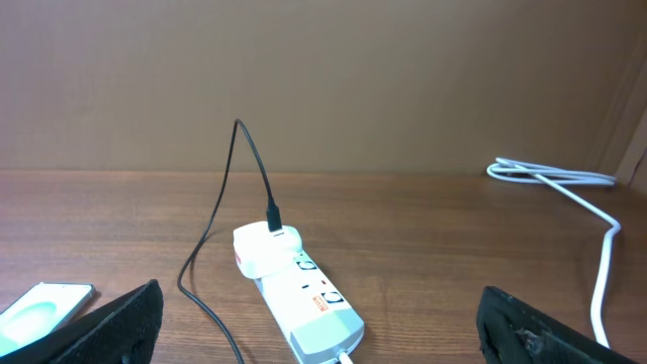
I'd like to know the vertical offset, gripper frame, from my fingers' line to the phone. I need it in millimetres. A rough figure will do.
down 177 mm
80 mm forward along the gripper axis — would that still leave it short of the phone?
yep
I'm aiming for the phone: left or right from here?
left
